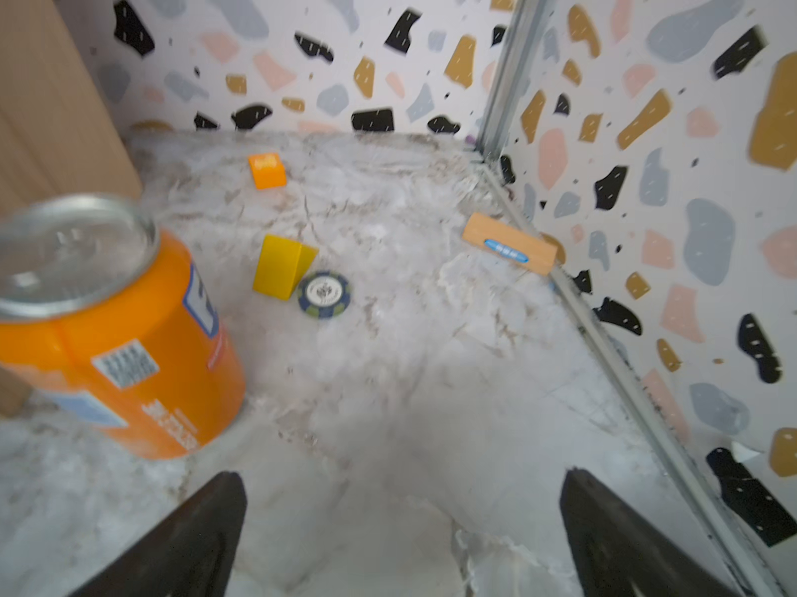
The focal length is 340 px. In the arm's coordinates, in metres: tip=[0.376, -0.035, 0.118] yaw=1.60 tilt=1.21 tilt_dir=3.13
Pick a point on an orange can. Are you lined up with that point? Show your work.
Orange can: at (81, 291)
Where the gripper would land if it went straight down: (383, 549)
Error right in the picture ≈ -0.106 m
Error up in the picture ≈ 0.045 m
Picture right, in the arm's axes = (cos(yaw), sin(yaw)) = (cos(1.60), sin(1.60)) = (-0.029, 1.000)
Picture up, in the arm's axes = (-sin(yaw), cos(yaw)) = (-1.000, -0.029)
Move = error right * picture right + error up * picture up = -0.106 * (-0.029, 1.000) + 0.045 * (-1.000, -0.029) = (-0.042, -0.107) m
Goal = tip + move = (0.376, -0.035) + (-0.042, -0.107) = (0.334, -0.142) m
Length of the move = sqrt((-0.042)^2 + (-0.107)^2) = 0.115 m
Lined up (within 0.02 m)? 0.115 >= 0.02, so no
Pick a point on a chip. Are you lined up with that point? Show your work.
Chip: at (324, 293)
Where the gripper would land if it went straight down: (383, 549)
Error right in the picture ≈ -0.054 m
Error up in the picture ≈ 0.148 m
Picture right, in the arm's axes = (cos(yaw), sin(yaw)) = (cos(1.60), sin(1.60)) = (-0.029, 1.000)
Picture up, in the arm's axes = (-sin(yaw), cos(yaw)) = (-1.000, -0.029)
Move = error right * picture right + error up * picture up = -0.054 * (-0.029, 1.000) + 0.148 * (-1.000, -0.029) = (-0.146, -0.058) m
Goal = tip + move = (0.376, -0.035) + (-0.146, -0.058) = (0.230, -0.093) m
Length of the move = sqrt((-0.146)^2 + (-0.058)^2) = 0.157 m
Lined up (within 0.02 m)? 0.157 >= 0.02, so no
